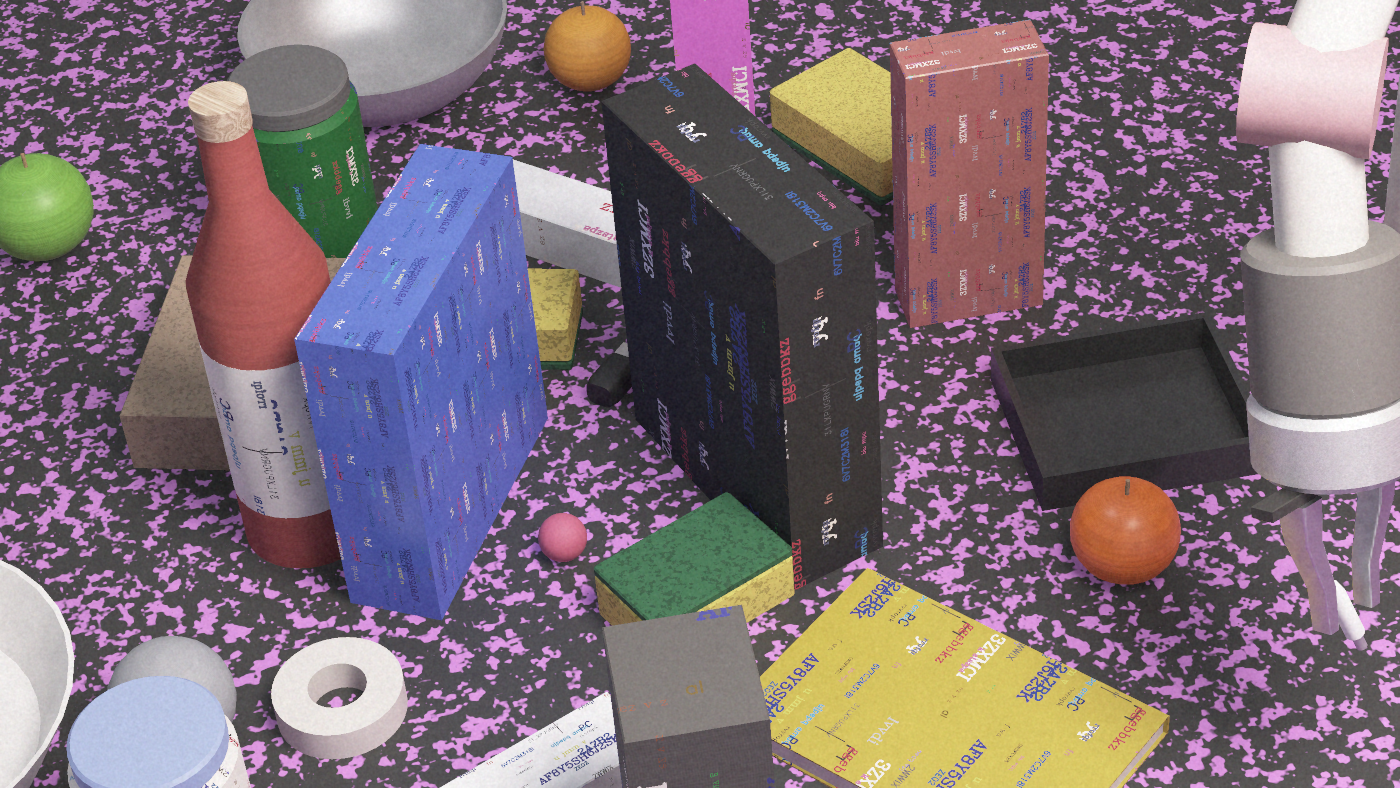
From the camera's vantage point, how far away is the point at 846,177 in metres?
1.802

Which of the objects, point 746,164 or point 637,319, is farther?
point 637,319

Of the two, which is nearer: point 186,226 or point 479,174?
point 479,174

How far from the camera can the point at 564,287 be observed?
1.689 m

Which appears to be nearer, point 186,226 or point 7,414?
point 7,414

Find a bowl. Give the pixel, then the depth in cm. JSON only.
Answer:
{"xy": [387, 46], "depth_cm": 195.1}

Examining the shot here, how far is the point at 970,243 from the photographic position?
1.656 metres

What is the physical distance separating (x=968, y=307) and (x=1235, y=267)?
17.3 centimetres

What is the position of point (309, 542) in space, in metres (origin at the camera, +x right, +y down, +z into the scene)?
(-0.221, 0.084, 1.556)

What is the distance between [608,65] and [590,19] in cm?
3.4

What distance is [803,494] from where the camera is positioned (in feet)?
4.878

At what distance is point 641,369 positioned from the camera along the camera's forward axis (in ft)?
5.252

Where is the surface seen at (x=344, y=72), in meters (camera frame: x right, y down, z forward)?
(-0.217, -0.196, 1.678)

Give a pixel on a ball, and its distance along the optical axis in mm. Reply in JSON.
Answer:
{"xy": [562, 537], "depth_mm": 1540}

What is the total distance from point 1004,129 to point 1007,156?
0.066 feet

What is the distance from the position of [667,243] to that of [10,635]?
1.394 ft

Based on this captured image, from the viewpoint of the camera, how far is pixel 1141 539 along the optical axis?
58.27 inches

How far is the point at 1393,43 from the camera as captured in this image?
1.884 m

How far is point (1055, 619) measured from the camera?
1501 millimetres
